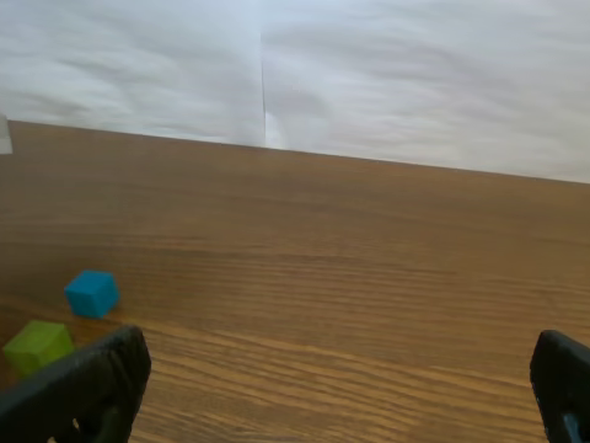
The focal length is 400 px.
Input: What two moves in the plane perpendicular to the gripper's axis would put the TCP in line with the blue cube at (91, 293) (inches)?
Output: Aligning the claw with the blue cube at (91, 293) in the gripper frame takes 7.9in left and 4.9in down.
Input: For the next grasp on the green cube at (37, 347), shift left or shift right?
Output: Left for the green cube at (37, 347).
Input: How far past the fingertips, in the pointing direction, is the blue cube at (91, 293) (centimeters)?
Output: 17.9cm in the pointing direction.
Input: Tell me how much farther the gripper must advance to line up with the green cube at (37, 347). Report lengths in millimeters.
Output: About 121mm, forward only.
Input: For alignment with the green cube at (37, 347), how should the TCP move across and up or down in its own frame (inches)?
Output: It's 8.1in left and 5.0in down in the gripper's frame.
